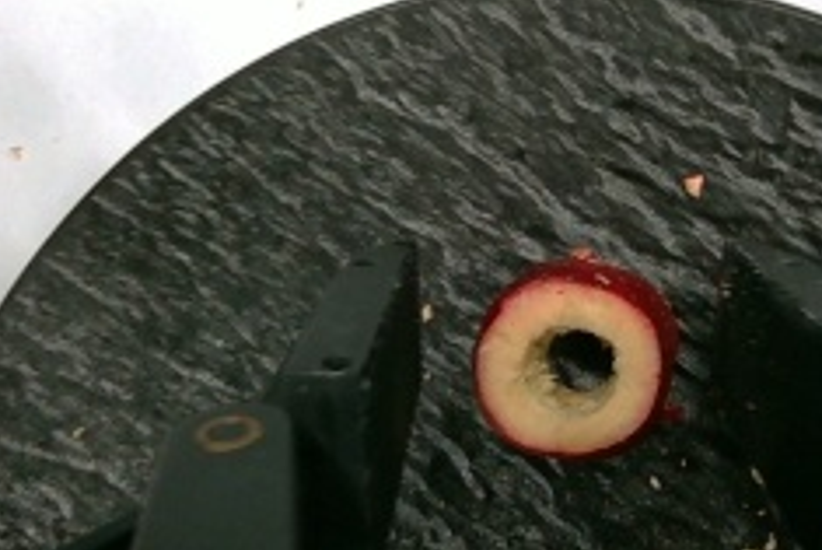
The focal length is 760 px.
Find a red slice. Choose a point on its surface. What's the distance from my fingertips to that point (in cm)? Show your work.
Where the fingertips would meet: at (562, 289), depth ≈ 11.2 cm
Red slice: at (578, 341), depth ≈ 11.2 cm
Ahead = object depth - fingertip depth = 11.2 - 11.2 = 0.0 cm
Right of the fingertips ≈ 0.2 cm
Down from the fingertips ≈ 0.8 cm
Total distance = √(ahead² + right² + down²) = √(0.0² + 0.2² + 0.8²) = 0.8 cm
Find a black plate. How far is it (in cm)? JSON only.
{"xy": [484, 124], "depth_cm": 12.9}
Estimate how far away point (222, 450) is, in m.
0.06
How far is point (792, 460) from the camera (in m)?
0.08
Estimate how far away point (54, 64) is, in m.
0.17
